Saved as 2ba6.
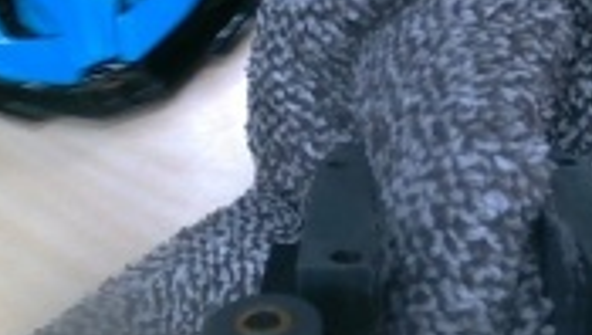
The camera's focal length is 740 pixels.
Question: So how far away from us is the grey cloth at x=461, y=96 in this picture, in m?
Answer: Its depth is about 0.088 metres.

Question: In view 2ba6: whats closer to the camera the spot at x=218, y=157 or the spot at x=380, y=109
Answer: That's the spot at x=380, y=109.

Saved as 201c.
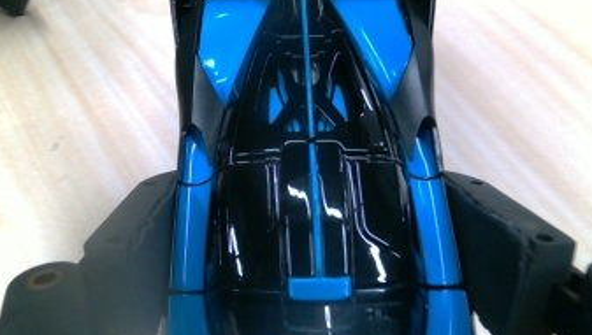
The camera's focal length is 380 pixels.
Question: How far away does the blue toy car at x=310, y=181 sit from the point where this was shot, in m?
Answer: Its depth is about 0.072 metres.

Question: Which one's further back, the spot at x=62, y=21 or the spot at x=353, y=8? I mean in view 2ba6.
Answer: That would be the spot at x=62, y=21.

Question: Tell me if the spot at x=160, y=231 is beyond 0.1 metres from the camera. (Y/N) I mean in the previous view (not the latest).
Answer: Y.

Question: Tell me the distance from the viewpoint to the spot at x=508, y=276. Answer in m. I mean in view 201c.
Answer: I'd say 0.065 metres.

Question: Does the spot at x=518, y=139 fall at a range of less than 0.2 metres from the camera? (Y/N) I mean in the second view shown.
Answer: Y.

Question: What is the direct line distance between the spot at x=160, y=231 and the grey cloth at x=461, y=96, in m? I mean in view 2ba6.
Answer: About 0.082 metres.

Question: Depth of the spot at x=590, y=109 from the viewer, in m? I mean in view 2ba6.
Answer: Looks like 0.102 metres.

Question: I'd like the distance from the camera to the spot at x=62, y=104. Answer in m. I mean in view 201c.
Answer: Around 0.152 metres.

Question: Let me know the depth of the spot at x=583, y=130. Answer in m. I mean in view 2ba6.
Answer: That's 0.102 metres.

